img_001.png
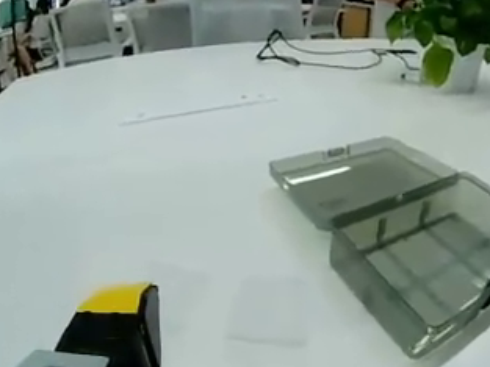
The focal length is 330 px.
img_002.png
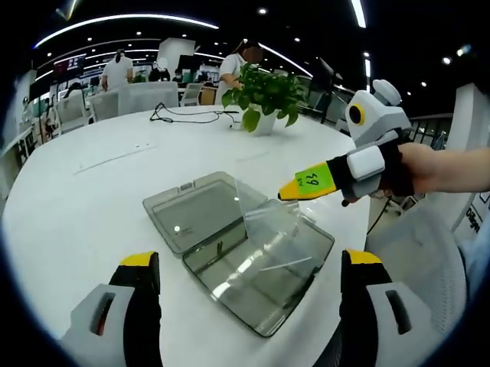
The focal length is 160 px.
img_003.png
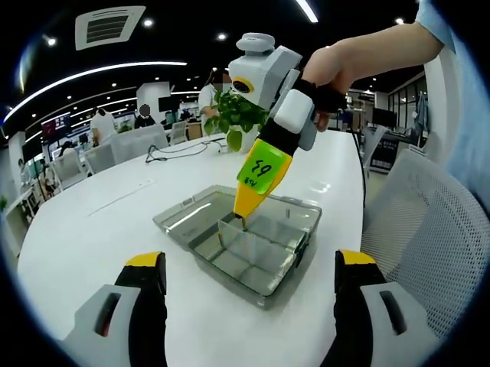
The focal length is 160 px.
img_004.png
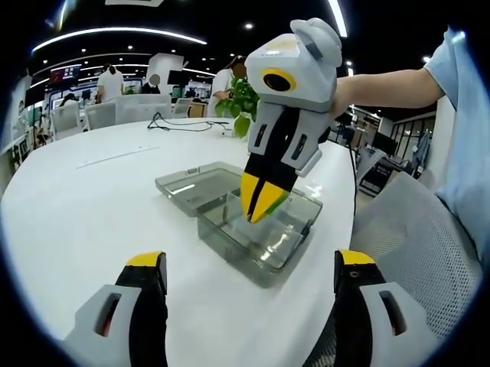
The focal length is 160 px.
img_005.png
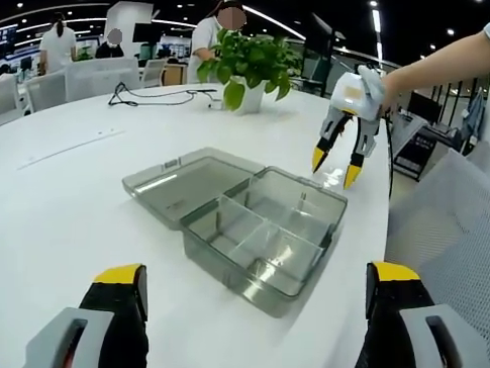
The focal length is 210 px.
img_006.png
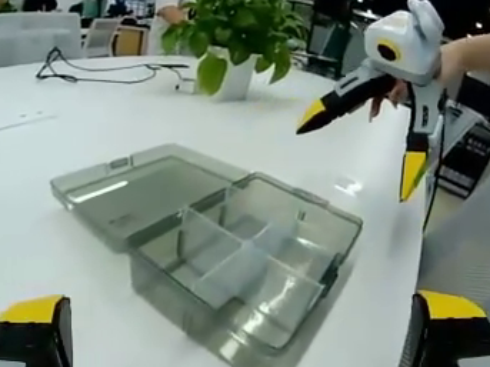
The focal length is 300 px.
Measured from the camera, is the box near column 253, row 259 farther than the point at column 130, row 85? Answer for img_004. no
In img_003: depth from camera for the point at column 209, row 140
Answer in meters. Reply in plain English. Its depth is about 1.060 m.
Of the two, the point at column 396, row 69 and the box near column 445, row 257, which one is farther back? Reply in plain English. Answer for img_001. I think the point at column 396, row 69.
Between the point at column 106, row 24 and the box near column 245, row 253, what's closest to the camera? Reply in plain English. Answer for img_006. Should be the box near column 245, row 253.
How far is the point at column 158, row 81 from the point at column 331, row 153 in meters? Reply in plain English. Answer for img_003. Straight line: 5.974 m.
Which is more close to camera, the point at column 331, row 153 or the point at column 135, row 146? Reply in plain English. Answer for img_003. The point at column 331, row 153 sits closer.
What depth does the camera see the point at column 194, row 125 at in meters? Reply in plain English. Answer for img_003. The camera is 4.188 m from the point at column 194, row 125.
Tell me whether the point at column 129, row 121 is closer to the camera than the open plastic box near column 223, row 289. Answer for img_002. no
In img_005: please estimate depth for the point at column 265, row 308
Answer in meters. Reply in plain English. That's 0.162 m.
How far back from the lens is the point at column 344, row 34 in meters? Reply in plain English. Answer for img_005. It's roughly 3.981 m from the lens.
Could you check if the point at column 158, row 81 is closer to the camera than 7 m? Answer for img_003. yes
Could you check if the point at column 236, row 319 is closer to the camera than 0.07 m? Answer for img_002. no
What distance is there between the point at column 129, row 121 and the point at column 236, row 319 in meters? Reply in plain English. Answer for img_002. approx 0.875 m
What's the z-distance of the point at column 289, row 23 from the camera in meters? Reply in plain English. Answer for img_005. About 4.330 m.
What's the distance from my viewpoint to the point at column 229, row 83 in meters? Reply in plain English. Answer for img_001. 0.685 m from the camera.
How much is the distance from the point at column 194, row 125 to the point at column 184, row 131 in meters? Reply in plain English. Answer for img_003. Roughly 1.480 m.
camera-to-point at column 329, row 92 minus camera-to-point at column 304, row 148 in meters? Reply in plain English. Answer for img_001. Just about 0.189 m.
